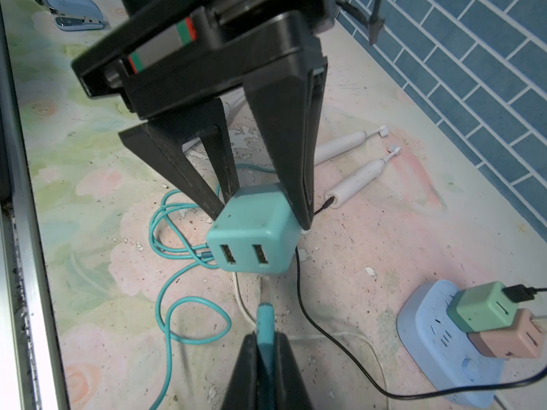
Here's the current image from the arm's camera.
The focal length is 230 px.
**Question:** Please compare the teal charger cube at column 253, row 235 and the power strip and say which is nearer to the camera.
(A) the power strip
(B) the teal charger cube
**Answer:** B

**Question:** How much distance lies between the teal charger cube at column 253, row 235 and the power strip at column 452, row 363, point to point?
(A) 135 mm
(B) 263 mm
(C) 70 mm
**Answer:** B

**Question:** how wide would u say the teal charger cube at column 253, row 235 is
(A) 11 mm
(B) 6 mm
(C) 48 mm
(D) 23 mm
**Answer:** C

